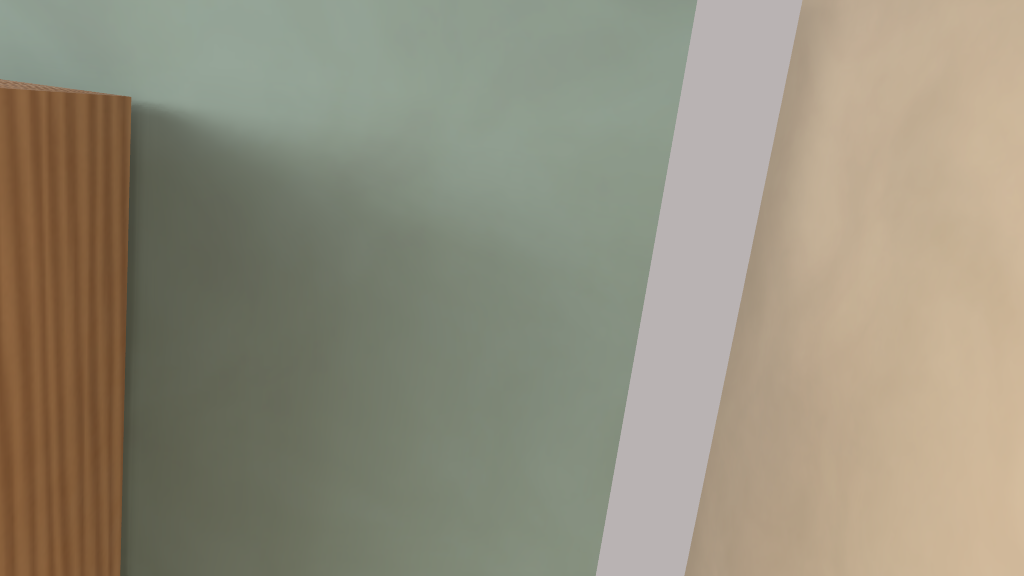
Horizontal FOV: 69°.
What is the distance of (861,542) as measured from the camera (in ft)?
3.356

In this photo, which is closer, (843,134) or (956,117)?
(956,117)

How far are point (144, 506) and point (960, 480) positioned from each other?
114.6cm

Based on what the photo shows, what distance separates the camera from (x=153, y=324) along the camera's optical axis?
1.107 meters

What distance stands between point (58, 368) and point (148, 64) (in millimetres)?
432

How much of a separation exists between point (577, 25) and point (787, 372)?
2.267ft

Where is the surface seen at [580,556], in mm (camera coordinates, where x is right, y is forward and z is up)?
(115, 1241, -449)

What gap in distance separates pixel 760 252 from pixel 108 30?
1.167 metres

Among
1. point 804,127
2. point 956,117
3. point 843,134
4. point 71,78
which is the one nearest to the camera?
point 956,117

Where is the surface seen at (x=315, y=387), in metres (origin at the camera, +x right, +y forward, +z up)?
(-0.303, 1.145, -0.154)

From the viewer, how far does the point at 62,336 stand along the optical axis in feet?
2.882

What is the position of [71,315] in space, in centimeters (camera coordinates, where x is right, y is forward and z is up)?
(-53.1, 89.4, -3.3)

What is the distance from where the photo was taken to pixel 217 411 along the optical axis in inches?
45.01

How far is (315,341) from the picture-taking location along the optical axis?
3.704 feet

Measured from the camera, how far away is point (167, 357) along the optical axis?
3.673ft

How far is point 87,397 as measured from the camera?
96.1cm

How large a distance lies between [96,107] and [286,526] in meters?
0.686

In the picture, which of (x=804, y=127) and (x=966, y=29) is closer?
(x=966, y=29)

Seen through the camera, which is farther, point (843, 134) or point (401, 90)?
point (843, 134)

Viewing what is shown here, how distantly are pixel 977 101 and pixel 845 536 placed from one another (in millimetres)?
610

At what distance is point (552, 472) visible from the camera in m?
1.204

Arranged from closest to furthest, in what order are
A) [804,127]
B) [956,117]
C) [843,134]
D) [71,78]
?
[956,117]
[71,78]
[843,134]
[804,127]

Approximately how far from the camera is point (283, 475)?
3.852ft
